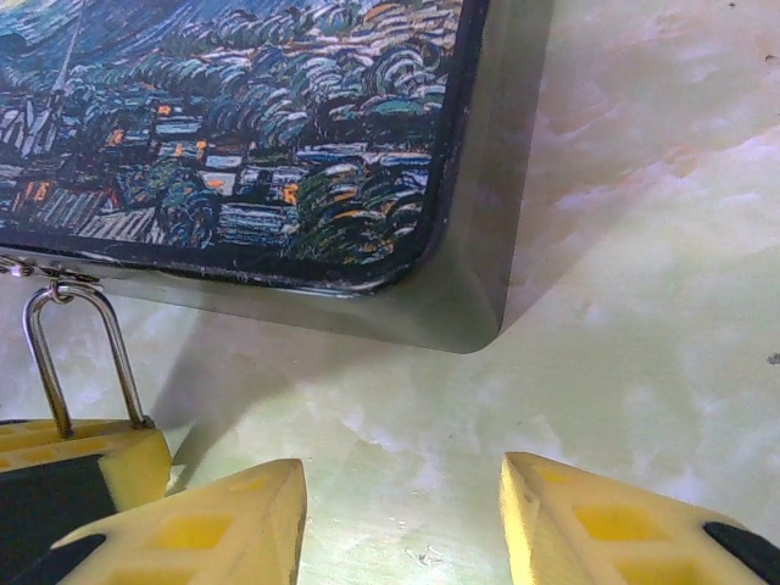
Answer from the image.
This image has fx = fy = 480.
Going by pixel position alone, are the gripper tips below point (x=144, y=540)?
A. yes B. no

B.

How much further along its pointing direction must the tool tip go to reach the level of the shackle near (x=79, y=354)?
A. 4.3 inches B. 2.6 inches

A.

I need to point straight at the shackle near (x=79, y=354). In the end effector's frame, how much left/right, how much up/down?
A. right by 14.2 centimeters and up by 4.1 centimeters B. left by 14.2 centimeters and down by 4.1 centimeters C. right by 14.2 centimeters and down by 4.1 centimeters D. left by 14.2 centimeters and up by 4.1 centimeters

B.

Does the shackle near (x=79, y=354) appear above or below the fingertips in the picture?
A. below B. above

B.

